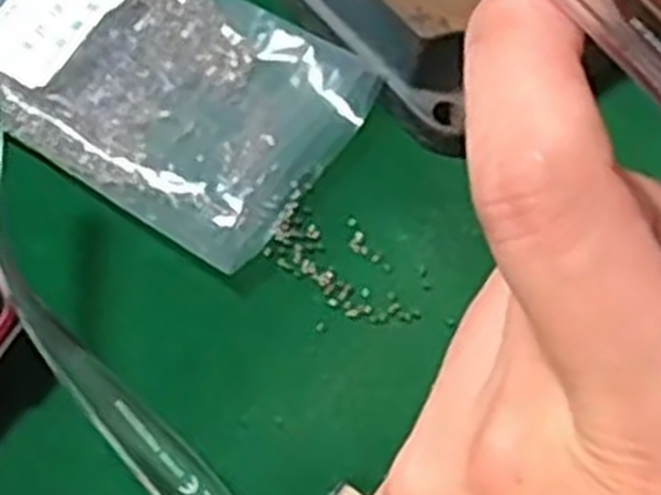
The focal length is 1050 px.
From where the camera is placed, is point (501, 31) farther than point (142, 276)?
No

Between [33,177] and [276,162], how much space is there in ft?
0.220

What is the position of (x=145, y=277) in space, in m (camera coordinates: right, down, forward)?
(-0.049, 0.008, 0.278)

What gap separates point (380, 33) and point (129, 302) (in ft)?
0.342

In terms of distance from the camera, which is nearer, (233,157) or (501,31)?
(501,31)

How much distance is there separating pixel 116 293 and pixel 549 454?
16.2 cm

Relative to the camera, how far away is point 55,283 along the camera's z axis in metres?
0.272

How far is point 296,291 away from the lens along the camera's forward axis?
27.9 centimetres

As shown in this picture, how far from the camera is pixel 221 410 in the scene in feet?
0.861

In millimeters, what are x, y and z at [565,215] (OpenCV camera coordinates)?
(28, -4, 128)

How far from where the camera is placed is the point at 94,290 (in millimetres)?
274

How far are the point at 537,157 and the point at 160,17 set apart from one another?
8.22 inches

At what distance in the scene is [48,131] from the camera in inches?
11.38

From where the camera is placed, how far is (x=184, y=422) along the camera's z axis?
0.851ft

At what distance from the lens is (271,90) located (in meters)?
0.308

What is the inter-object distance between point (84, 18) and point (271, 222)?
79mm

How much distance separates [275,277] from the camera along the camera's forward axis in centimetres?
28.1

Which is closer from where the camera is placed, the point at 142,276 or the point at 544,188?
the point at 544,188

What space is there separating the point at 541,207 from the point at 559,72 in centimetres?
1.9

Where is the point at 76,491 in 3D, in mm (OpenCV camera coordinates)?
(-61, 58, 248)

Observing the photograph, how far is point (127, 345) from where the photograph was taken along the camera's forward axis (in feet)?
0.881
